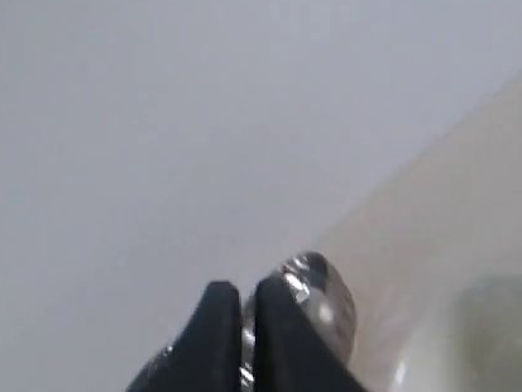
To line the gripper up with the white bowl located at (x=502, y=367) in its own frame, it must move 0.197 m down.
Projected onto the approach axis, the distance from the fingertips to the white bowl located at (x=502, y=367) comes to 0.231 m.
Counting only the direction the gripper points, the steel bowl located at (x=324, y=305) is ahead of the jaw tips by 0.336 m.
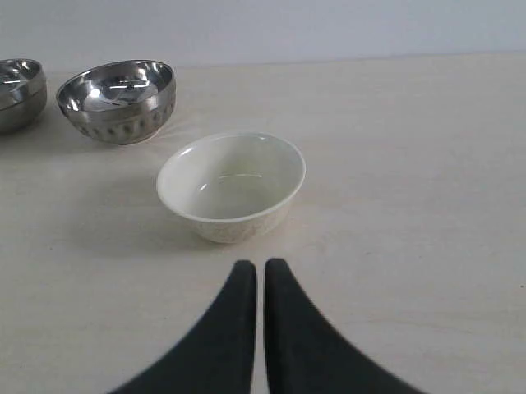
Projected onto the approach axis, the distance from the fingertips to the white bowl located at (x=232, y=184) comes to 0.283 m.
